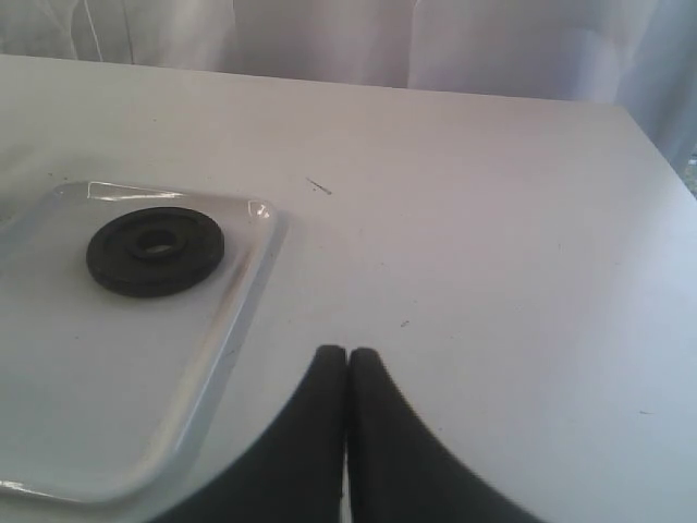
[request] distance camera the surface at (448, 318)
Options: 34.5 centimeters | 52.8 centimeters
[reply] 34.5 centimeters
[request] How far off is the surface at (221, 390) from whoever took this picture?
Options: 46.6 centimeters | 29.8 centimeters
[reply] 29.8 centimeters
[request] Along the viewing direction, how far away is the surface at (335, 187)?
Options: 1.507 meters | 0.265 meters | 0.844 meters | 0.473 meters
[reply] 0.473 meters
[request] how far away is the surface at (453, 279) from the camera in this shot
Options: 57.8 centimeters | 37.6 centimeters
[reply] 37.6 centimeters
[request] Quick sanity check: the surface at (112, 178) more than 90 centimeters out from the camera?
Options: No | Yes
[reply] No
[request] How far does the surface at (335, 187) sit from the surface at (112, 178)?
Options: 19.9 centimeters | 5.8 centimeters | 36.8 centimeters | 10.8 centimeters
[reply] 19.9 centimeters
